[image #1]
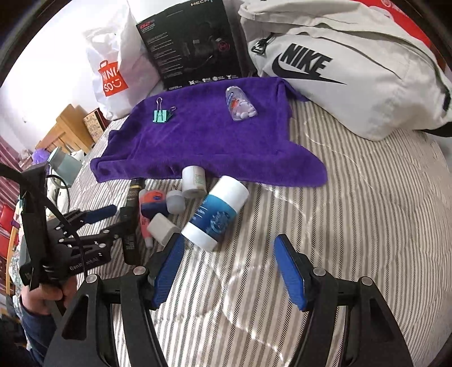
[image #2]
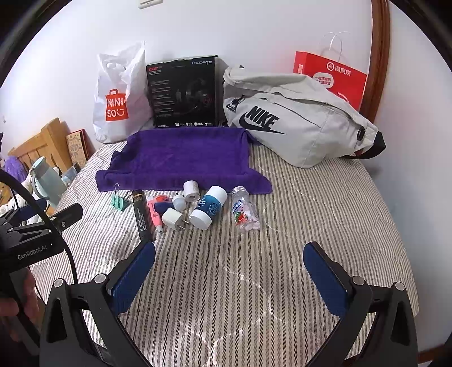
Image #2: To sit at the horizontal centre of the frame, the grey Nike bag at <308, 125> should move left.
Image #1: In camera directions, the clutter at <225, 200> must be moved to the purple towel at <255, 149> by 4 cm to the right, 6 cm up and 6 cm forward.
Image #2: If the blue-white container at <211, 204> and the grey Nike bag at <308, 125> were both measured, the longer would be the grey Nike bag.
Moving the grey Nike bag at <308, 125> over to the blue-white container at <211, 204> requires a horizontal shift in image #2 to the left.
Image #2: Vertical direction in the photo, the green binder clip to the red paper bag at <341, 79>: up.
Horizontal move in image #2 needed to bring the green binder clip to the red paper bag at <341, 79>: right.
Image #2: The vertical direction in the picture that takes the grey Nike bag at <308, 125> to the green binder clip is down.
